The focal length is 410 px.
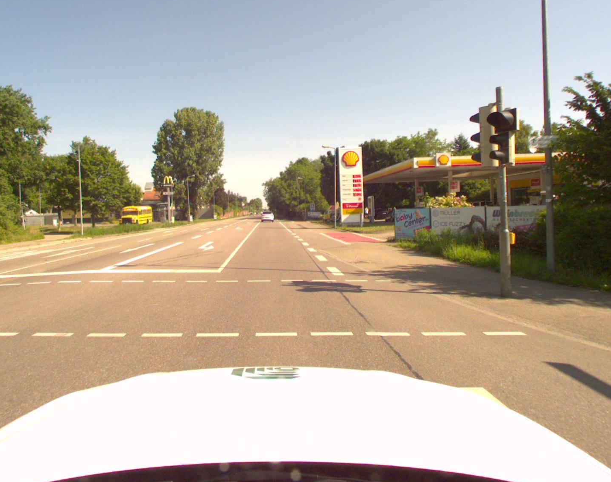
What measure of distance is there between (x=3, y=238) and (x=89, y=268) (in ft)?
65.2

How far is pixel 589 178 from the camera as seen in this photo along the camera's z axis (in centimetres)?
979

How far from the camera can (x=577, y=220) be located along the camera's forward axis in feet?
34.8

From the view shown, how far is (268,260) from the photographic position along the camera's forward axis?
12.5m

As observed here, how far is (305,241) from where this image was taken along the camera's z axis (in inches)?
828

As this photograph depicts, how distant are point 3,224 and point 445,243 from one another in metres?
27.1

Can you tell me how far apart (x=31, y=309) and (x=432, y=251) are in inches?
479

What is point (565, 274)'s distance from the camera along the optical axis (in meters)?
9.53

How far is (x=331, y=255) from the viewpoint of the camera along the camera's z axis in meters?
14.6

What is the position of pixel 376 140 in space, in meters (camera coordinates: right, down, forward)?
(11.13, -16.35, 68.82)

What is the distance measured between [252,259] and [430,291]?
646 cm

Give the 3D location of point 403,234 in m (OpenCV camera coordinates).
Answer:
(4.57, -0.35, 20.75)

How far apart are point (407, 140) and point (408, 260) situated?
61796 millimetres

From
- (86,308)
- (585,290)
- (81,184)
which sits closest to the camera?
(86,308)

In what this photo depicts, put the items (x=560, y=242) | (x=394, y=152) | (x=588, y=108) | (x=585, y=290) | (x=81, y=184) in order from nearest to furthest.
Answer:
(x=585, y=290) < (x=588, y=108) < (x=560, y=242) < (x=81, y=184) < (x=394, y=152)

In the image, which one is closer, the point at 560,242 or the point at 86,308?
the point at 86,308

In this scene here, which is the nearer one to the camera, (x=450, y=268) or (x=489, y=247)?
(x=450, y=268)

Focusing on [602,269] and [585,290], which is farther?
[602,269]

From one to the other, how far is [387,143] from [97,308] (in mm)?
72144

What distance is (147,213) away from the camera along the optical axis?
2276 inches

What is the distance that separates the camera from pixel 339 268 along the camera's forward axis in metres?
11.4

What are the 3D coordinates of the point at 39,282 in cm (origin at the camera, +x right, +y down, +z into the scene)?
(-616, 95, 898)

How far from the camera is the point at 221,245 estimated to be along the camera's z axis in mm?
18394
